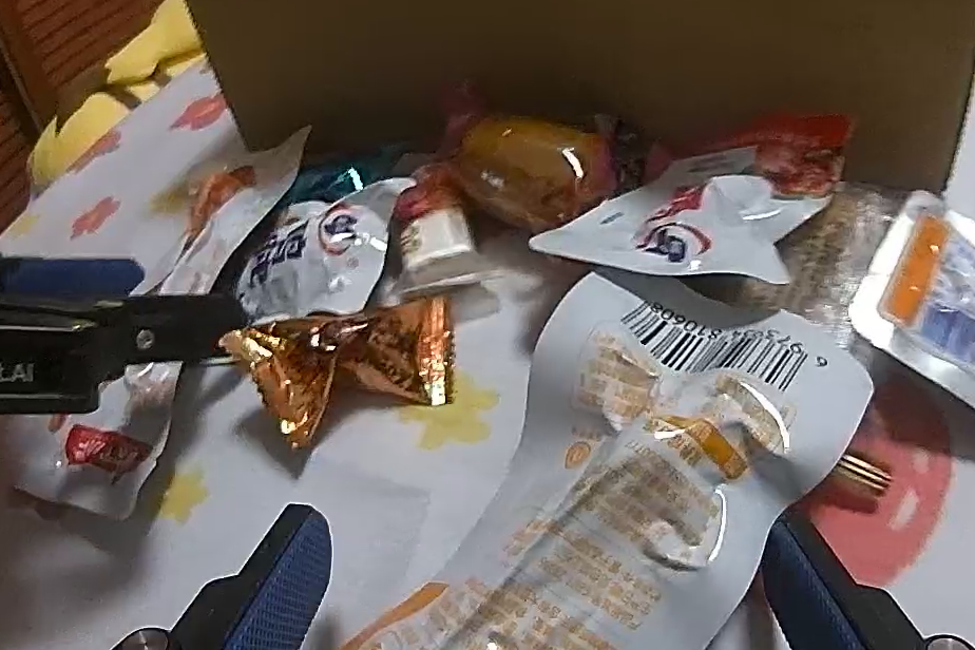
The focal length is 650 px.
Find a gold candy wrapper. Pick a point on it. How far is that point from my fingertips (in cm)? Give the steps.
Where the fingertips would meet: pixel (549, 520), depth ≈ 12.9 cm
Gold candy wrapper: pixel (400, 352), depth ≈ 16.2 cm
Ahead = object depth - fingertip depth = 16.2 - 12.9 = 3.3 cm
Right of the fingertips ≈ -3.7 cm
Down from the fingertips ≈ -3.4 cm
Total distance = sqrt(ahead^2 + right^2 + down^2) = sqrt(3.3^2 + (-3.7)^2 + (-3.4)^2) = 6.0 cm
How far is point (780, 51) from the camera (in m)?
0.171
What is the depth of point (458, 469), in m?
0.150
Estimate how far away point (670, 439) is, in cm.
10.9
